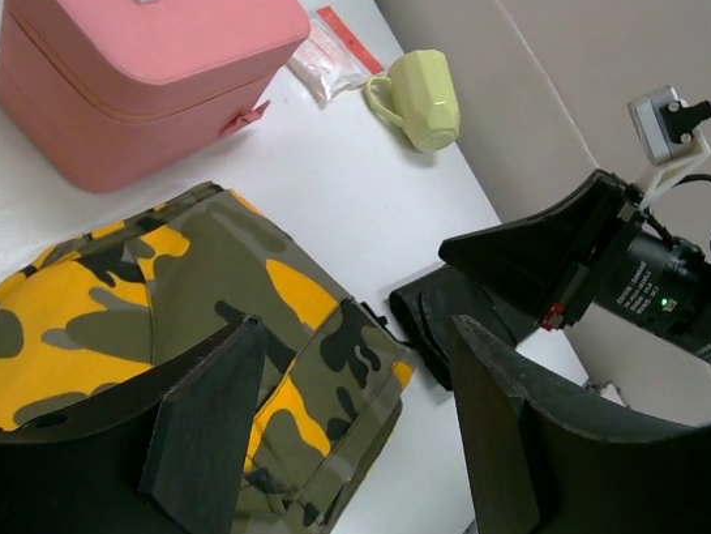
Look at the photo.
Distance of the spot at pixel [579, 310] from the lens? Measure in cm. Format: JSON
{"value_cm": 30.8}

please estimate depth for the spot at pixel [389, 229]
Measure in cm. Format: JSON
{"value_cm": 58.9}

When you look at this picture and think about how far things are from the camera, which would you say is nearer, the spot at pixel [243, 363] or the spot at pixel [488, 361]? Format: JSON
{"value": "spot at pixel [488, 361]"}

nearer the camera? the spot at pixel [508, 210] or the spot at pixel [228, 478]
Format: JSON
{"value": "spot at pixel [228, 478]"}

Distance of the spot at pixel [131, 299] from the lens? Measure in cm. Format: JSON
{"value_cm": 36.1}

Measure how far the spot at pixel [508, 210] and the spot at pixel [488, 361] are from each other. Measure in cm. Format: JSON
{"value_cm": 70.6}

